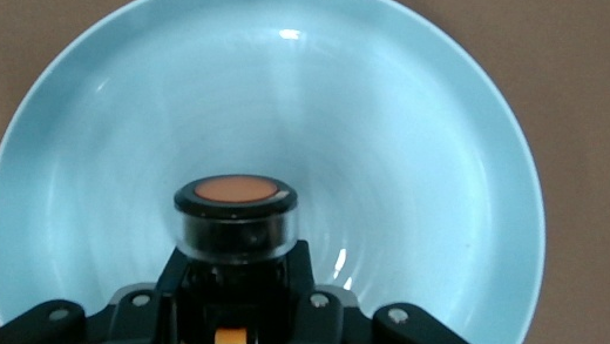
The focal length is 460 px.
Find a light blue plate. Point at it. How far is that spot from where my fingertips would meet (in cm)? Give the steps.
Where the fingertips would meet: pixel (241, 281), depth ≈ 16.4 cm
Light blue plate: pixel (302, 80), depth ≈ 15.8 cm
Ahead = object depth - fingertip depth = 15.8 - 16.4 = -0.6 cm
Right of the fingertips ≈ 2.1 cm
Down from the fingertips ≈ -7.2 cm
Total distance = sqrt(ahead^2 + right^2 + down^2) = sqrt((-0.6)^2 + 2.1^2 + (-7.2)^2) = 7.5 cm
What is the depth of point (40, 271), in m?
0.16
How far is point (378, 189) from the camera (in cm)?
16.4
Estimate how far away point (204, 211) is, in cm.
11.7
